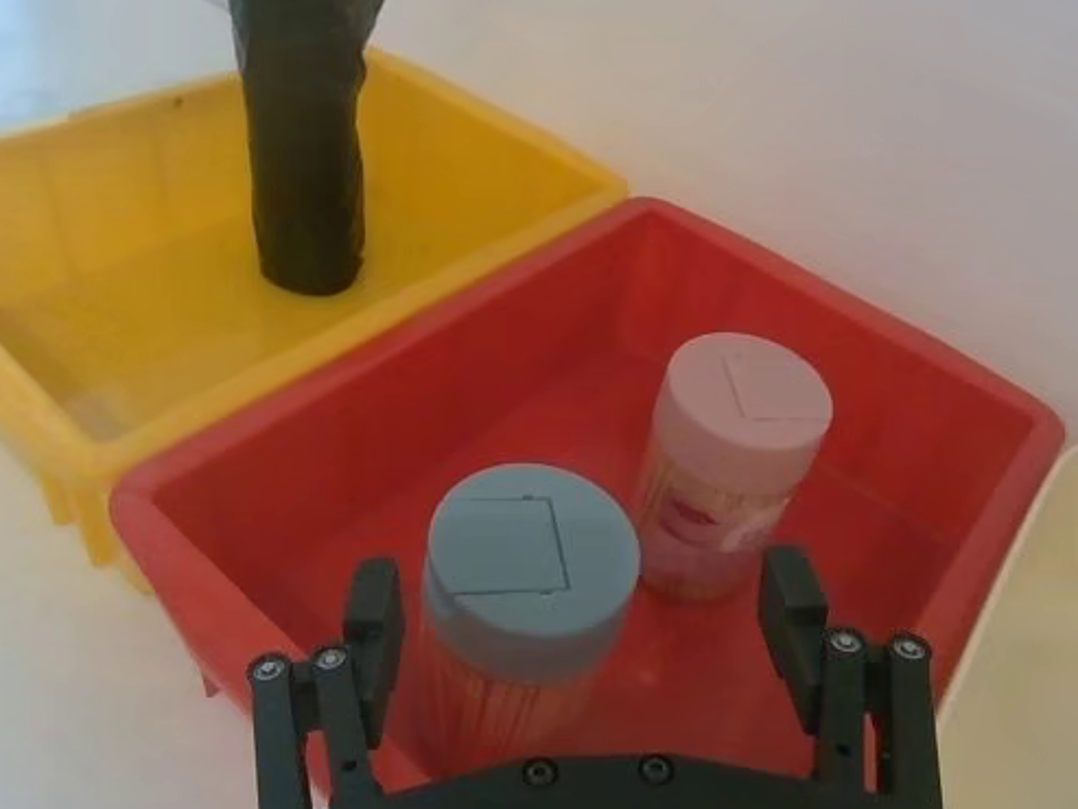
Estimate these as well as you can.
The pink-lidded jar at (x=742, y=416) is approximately 46 mm in width.
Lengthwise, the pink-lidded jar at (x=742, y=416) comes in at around 95 mm.
